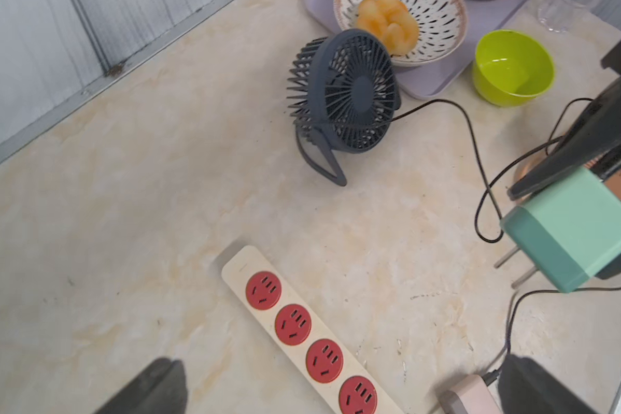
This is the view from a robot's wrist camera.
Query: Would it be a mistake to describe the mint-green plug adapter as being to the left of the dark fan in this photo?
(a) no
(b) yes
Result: b
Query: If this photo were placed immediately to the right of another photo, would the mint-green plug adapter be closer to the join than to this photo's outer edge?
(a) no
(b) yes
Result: a
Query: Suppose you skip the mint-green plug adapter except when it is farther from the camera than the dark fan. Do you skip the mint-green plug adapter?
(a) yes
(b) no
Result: a
